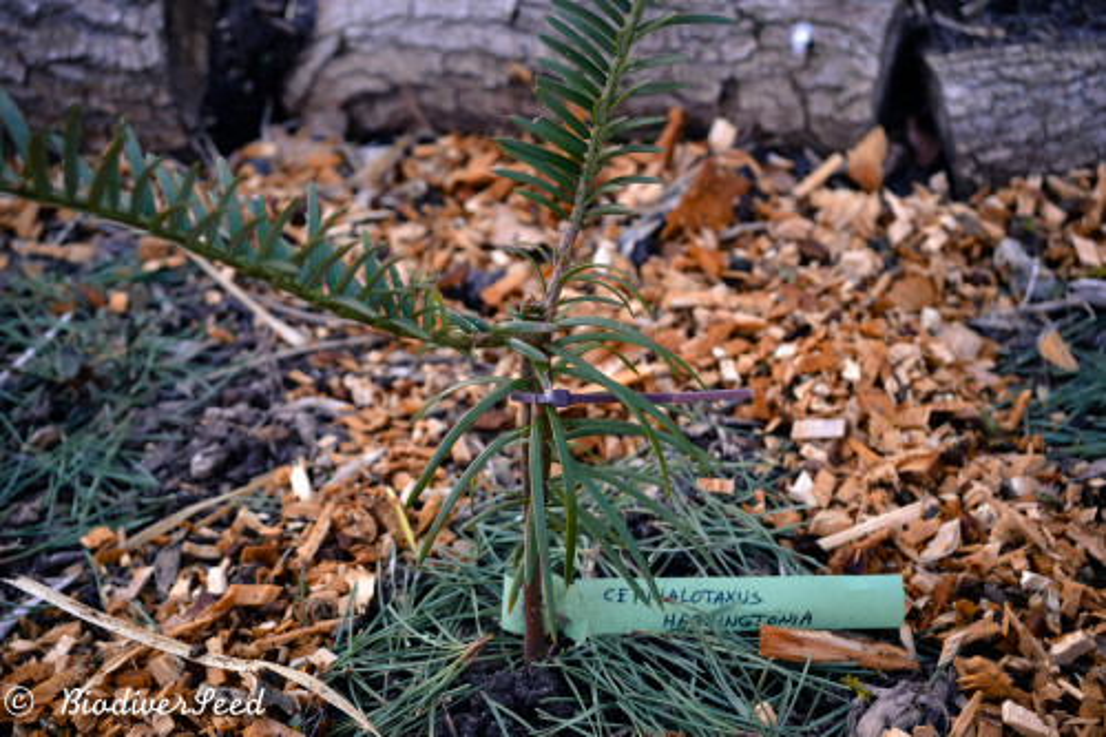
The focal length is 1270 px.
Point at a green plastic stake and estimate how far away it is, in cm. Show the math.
Pixel: (724, 603)
Edge pixels: (503, 611), (905, 598)
Apparent size = sqrt((905 - 503)**2 + (611 - 598)**2) = 402 px
Real size ~ 12.5 cm
Depth = focal length * real size / apparent size = 1270 * 12.5 / 402 = 39.5 cm
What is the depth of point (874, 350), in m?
0.513
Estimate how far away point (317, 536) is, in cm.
45.4
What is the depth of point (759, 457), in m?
0.479
